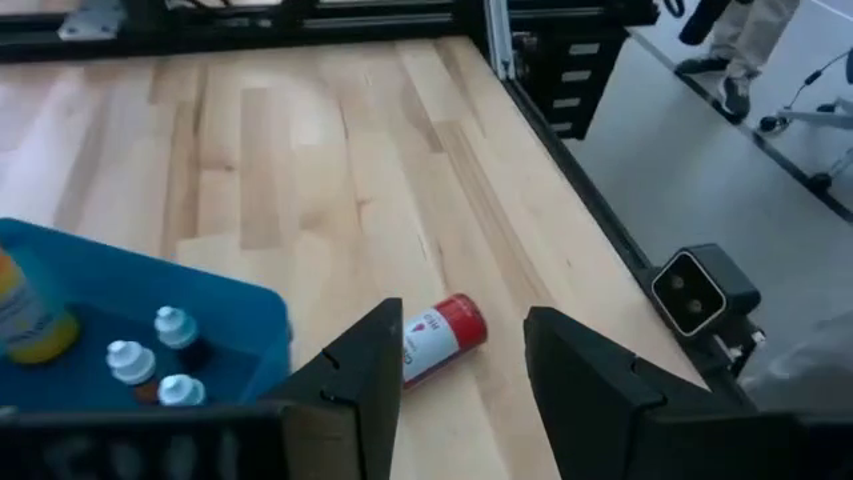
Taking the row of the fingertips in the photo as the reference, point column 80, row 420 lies below it.
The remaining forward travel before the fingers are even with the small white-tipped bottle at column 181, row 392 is 7.2 cm.
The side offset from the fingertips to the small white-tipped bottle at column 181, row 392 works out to 13.0 cm to the left.
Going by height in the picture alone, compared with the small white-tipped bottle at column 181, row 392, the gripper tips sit higher.
